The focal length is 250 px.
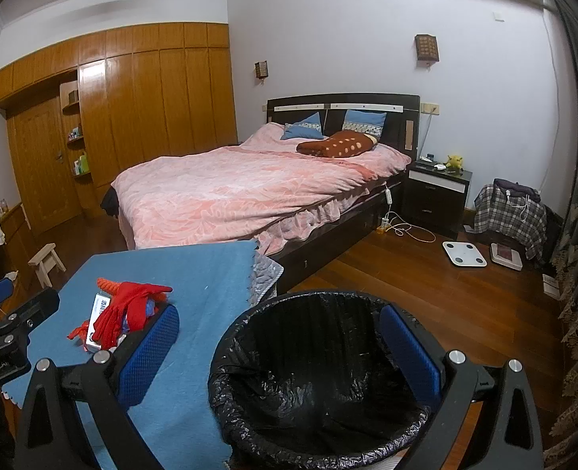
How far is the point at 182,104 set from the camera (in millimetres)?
2818

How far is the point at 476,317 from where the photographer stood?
0.890 m

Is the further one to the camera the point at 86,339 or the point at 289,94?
the point at 289,94

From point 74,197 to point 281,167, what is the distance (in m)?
3.181

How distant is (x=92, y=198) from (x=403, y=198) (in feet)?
11.842

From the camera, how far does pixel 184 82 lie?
8.838 ft

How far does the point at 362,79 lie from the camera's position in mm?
1903

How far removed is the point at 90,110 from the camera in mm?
1939

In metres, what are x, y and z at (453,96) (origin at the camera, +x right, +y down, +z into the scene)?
(1.327, -1.106, 1.391)

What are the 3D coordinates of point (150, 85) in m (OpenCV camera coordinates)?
(-1.802, -1.993, 2.381)

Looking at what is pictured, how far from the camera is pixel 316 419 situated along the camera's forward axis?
36.1cm

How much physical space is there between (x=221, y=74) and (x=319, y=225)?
319.1 cm

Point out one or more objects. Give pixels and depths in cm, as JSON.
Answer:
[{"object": "gloves", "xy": [128, 308], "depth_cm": 32.2}, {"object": "bin", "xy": [319, 372], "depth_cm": 43.7}]

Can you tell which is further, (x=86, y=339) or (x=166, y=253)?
(x=166, y=253)

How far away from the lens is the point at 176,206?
0.862 m

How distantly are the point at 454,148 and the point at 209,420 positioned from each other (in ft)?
7.163

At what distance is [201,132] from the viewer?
319.5 centimetres

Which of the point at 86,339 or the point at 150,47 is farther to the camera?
the point at 150,47
